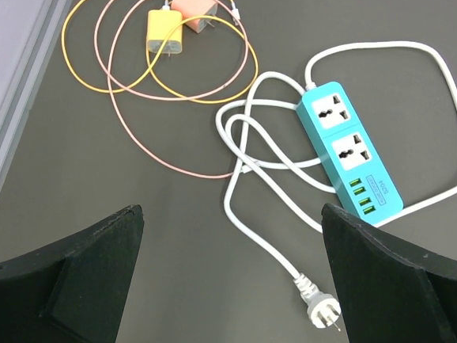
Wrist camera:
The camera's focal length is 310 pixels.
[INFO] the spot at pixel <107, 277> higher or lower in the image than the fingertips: lower
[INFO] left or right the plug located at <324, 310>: right
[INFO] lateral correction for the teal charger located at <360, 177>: right
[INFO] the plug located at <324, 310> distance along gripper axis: 11 millimeters
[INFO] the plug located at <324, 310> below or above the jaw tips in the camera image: below
